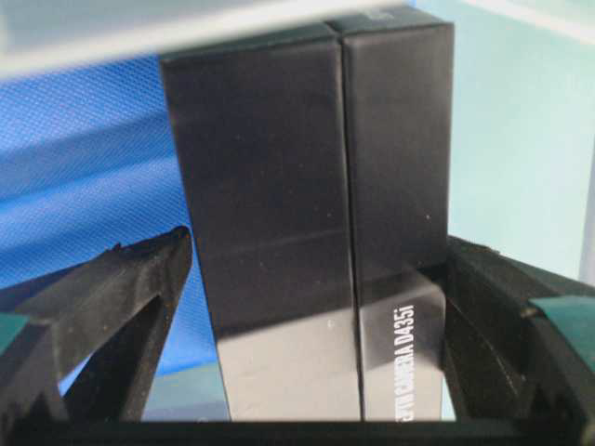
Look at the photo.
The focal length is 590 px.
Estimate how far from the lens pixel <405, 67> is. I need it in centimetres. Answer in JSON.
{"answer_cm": 10.2}
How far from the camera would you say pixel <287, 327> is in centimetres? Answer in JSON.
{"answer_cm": 12.2}
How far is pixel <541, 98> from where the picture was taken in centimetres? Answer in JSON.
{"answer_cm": 22.5}
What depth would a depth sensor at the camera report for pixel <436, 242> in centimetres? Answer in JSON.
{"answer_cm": 12.1}
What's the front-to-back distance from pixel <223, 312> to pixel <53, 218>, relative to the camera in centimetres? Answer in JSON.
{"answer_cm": 8.0}
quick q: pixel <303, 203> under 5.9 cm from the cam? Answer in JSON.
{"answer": false}
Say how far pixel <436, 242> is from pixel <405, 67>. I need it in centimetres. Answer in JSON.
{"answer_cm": 3.7}
